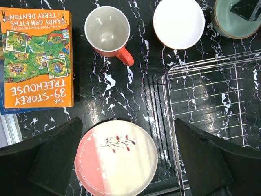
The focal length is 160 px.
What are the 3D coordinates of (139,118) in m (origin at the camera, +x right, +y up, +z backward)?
(0.021, -0.048, -0.410)

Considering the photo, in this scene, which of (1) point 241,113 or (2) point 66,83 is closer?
(2) point 66,83

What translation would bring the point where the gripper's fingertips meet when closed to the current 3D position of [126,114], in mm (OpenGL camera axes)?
(-9, -18, -257)

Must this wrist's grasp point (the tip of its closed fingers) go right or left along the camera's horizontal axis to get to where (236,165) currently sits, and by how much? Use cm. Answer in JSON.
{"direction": "right", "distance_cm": 4.4}

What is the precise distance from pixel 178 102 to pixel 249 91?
0.691ft

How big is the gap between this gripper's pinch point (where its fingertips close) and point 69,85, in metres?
0.23

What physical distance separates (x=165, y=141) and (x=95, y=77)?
24.4 centimetres

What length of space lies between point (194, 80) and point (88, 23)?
0.29 meters

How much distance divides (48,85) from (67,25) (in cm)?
13.1

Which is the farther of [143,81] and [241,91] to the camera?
[241,91]

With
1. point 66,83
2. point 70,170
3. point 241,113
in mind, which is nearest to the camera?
point 70,170

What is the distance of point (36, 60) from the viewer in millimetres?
321

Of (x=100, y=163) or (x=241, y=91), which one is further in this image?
(x=241, y=91)

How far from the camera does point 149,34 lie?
0.40 meters

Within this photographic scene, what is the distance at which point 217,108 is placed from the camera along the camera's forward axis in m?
0.43

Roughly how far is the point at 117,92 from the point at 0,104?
0.26 meters

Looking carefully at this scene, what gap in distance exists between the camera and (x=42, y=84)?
0.33 metres

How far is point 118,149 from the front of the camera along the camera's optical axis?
0.40 m

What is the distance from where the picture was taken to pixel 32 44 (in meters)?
0.32

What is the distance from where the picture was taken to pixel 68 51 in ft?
1.07

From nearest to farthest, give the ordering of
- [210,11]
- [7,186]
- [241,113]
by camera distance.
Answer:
[7,186]
[210,11]
[241,113]

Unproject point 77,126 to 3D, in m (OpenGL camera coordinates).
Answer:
(-0.044, -0.022, -0.132)

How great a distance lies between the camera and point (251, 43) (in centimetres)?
42.5

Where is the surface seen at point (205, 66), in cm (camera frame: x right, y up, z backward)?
(17.7, 7.9, -37.6)

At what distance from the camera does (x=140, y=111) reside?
16.10 inches

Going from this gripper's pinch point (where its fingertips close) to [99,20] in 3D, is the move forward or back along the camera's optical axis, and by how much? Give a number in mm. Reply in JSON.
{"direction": "forward", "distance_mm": 164}
